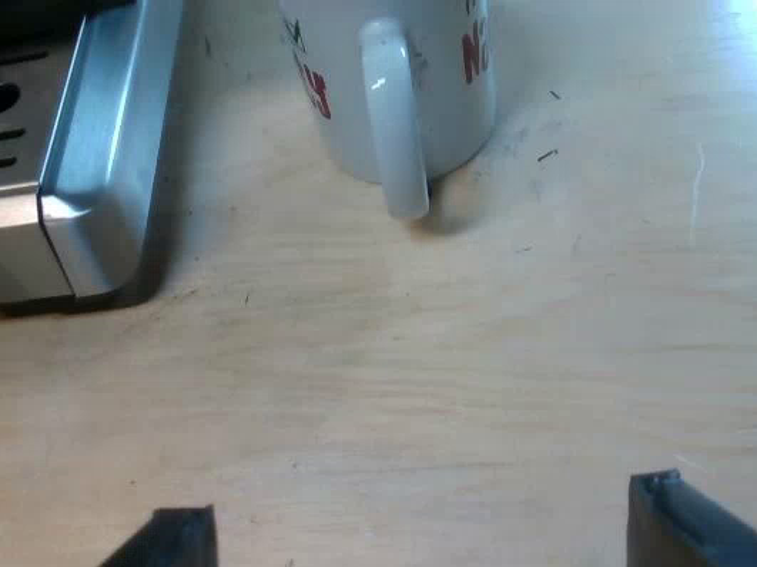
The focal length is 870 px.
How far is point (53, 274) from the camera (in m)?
0.344
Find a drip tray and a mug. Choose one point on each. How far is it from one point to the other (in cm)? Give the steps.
Drip tray: pixel (47, 120), depth ≈ 35.1 cm
Mug: pixel (395, 71), depth ≈ 30.3 cm
Gap in the image plane ≈ 13.9 cm
Depth gap = 35.1 - 30.3 = 4.8 cm
Total distance = √(gap in the image plane² + depth gap²) = √(13.9² + 4.8²) = 14.7 cm
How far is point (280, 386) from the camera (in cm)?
33.4
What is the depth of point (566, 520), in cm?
28.8
